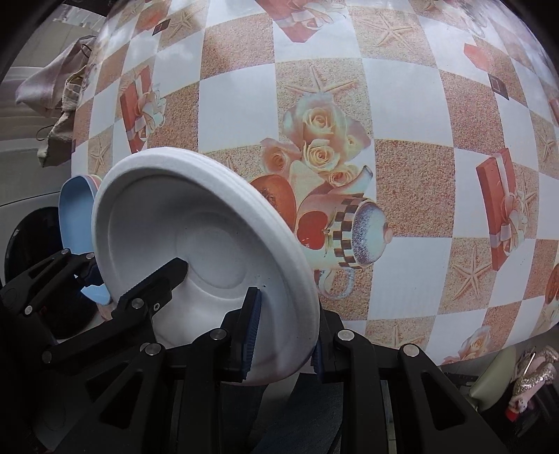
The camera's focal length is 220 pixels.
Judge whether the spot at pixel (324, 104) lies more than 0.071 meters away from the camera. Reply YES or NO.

YES

